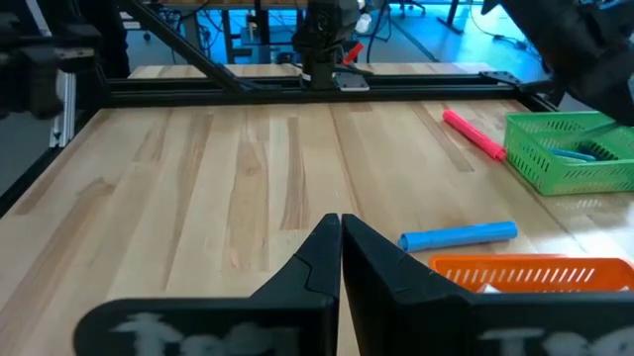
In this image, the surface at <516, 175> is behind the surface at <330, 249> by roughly 33.1cm.
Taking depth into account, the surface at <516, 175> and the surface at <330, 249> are 41.7cm apart.
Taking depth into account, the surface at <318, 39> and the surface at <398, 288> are 47.8cm apart.
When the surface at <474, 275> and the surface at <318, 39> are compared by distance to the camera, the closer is the surface at <474, 275>.
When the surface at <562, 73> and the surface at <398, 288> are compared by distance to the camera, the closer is the surface at <398, 288>.
